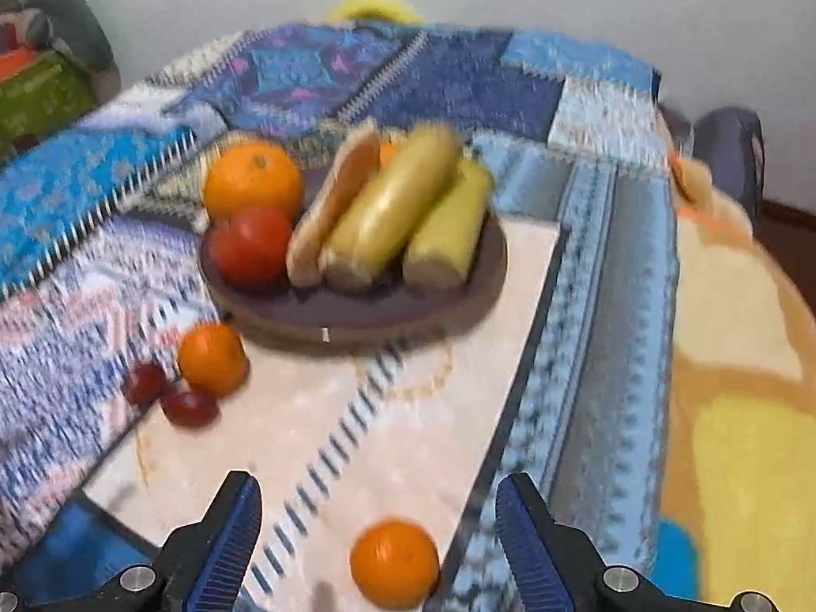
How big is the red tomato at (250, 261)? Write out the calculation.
Actual size ≈ 4.4 cm
Opposite edges: (250, 209), (250, 290)
Apparent size = 290 − 209 = 81 px
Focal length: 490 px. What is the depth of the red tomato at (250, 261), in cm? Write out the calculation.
Distance from the camera = focal length × actual size ÷ apparent size = 490 × 4.4 ÷ 81 = 26.6 cm
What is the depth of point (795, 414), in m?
0.214
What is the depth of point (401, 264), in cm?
29.1
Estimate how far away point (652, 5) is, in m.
0.890
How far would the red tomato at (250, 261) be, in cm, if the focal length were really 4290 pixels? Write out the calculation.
Distance from the camera = focal length × actual size ÷ apparent size = 4290 × 4.4 ÷ 81 = 233.0 cm
